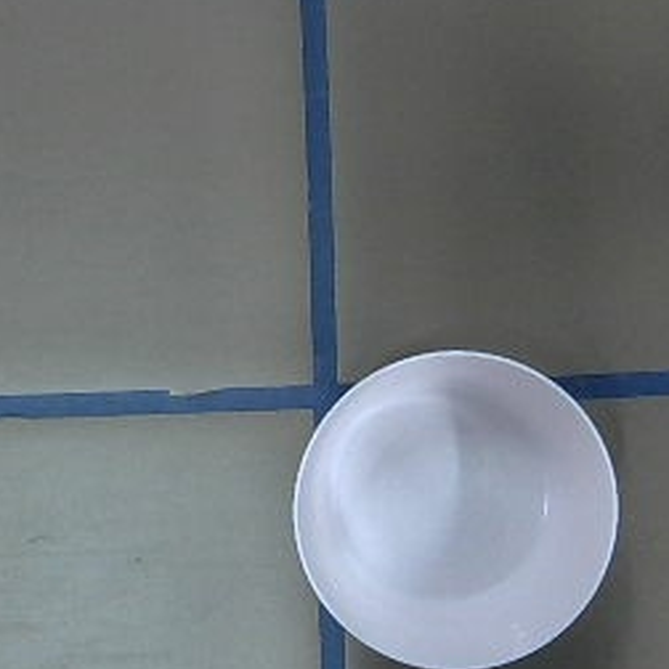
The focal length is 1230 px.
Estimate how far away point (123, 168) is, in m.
0.499
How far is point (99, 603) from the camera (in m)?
0.509
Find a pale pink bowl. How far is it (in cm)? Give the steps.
Position in the image: (452, 511)
Opposite edges: (293, 512), (619, 512)
Size in pixels = 619 - 293 = 326 px
Actual size: about 12.3 cm
Depth = focal length * actual size / size in pixels = 1230 * 12.3 / 326 = 46.4 cm
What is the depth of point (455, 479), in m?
0.497
